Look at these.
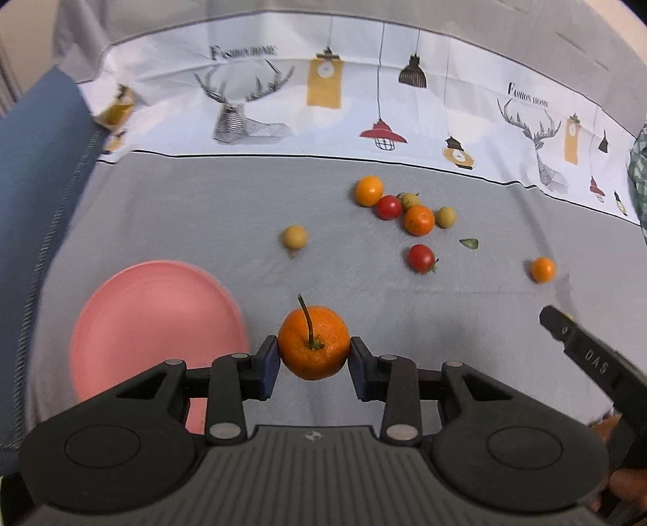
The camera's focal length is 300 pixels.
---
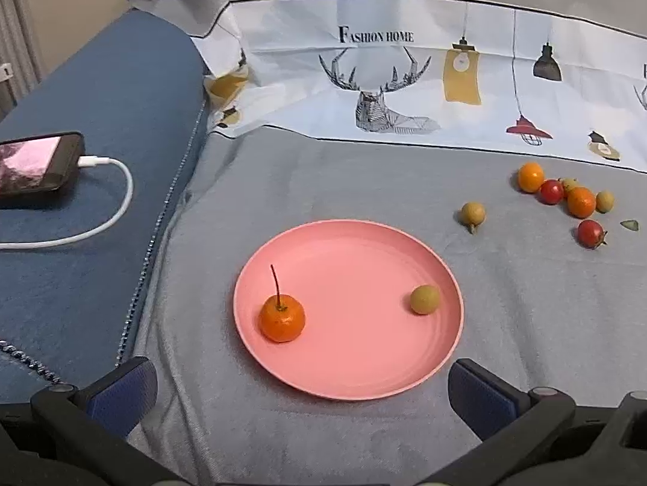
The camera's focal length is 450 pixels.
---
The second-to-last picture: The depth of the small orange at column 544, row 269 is 341 millimeters.
